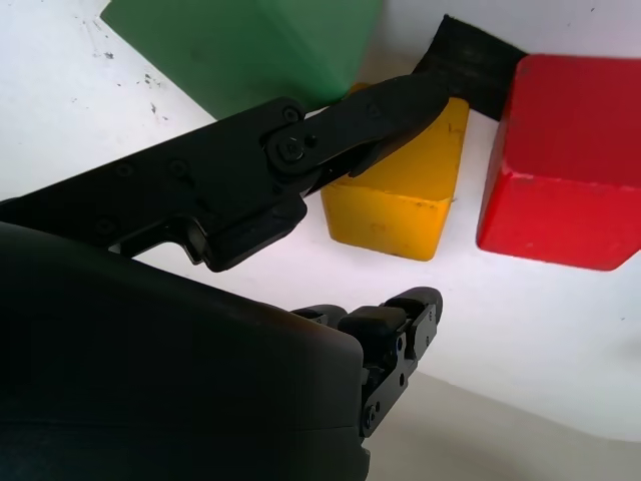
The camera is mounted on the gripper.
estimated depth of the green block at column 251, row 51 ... 9 cm
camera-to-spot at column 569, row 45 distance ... 12 cm
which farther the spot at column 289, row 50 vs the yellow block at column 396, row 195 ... The yellow block at column 396, row 195
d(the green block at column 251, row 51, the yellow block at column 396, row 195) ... 6 cm
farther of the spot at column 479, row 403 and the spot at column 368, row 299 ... The spot at column 479, row 403
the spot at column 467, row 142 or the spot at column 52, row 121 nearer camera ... The spot at column 467, row 142
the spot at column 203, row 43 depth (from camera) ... 9 cm
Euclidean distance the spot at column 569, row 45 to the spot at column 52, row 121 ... 29 cm
